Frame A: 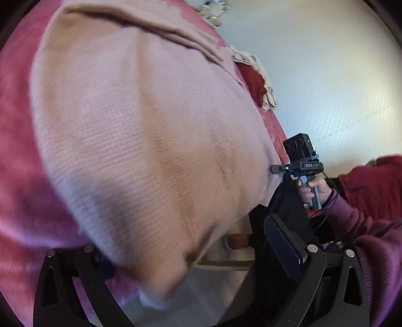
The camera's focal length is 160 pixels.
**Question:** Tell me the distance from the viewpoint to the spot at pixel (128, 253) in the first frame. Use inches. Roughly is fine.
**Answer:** 3 in.

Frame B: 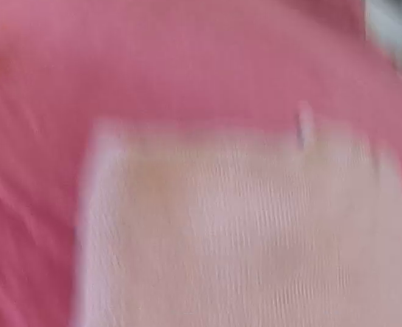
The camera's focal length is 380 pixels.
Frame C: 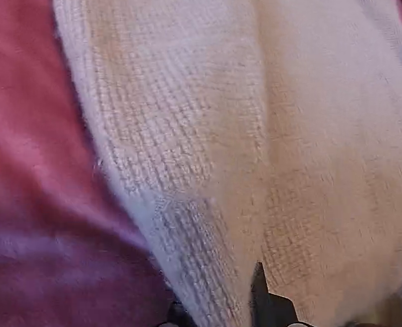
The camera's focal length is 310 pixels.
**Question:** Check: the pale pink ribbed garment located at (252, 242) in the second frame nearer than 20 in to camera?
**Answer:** yes

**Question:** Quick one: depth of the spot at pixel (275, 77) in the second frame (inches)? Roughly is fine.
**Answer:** Around 21 in.

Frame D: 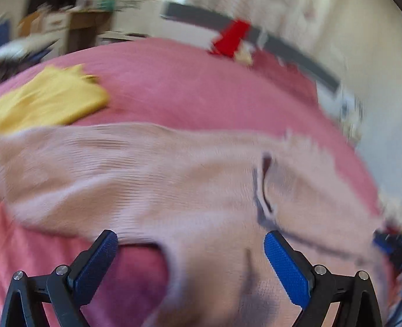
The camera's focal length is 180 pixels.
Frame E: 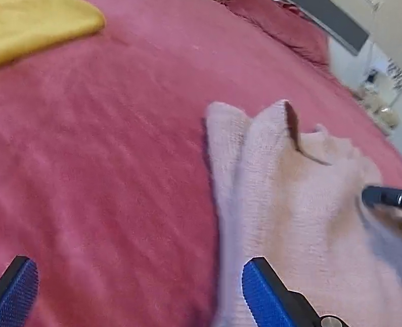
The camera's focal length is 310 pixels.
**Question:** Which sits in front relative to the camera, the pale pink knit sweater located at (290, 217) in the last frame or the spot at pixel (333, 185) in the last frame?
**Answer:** the pale pink knit sweater located at (290, 217) in the last frame

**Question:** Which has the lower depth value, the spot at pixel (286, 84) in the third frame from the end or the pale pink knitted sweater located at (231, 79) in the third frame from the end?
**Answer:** Looks like the pale pink knitted sweater located at (231, 79) in the third frame from the end.

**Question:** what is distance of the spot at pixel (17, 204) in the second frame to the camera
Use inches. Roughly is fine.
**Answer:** Its depth is about 8 in.

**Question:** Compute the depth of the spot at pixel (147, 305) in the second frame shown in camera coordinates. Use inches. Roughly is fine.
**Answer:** Roughly 7 in from the viewpoint.

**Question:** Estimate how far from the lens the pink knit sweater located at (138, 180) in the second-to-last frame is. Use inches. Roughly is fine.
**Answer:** 6 in from the camera.

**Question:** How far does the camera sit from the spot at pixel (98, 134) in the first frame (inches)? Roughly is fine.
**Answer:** Around 3 in.

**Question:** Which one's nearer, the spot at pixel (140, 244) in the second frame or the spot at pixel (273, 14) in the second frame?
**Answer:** Pretty sure it's the spot at pixel (140, 244) in the second frame.

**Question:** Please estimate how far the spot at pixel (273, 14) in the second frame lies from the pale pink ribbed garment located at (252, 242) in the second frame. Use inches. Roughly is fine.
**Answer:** Straight line: 33 in.

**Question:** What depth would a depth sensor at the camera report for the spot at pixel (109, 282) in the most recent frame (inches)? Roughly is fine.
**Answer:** It's roughly 5 in from the lens.

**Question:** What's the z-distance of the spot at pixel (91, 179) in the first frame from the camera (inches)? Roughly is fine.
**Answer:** Somewhere near 3 in.

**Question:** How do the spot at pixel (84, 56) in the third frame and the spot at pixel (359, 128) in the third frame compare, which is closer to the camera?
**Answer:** It's the spot at pixel (84, 56) in the third frame.

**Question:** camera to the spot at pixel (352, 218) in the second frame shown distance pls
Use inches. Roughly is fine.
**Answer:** Around 13 in.

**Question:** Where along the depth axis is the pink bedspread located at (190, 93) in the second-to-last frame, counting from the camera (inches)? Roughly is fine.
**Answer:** About 14 in.

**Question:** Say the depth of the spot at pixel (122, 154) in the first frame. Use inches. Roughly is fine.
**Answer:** Approximately 4 in.

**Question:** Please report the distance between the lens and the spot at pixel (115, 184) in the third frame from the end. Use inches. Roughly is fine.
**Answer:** Its depth is about 4 in.

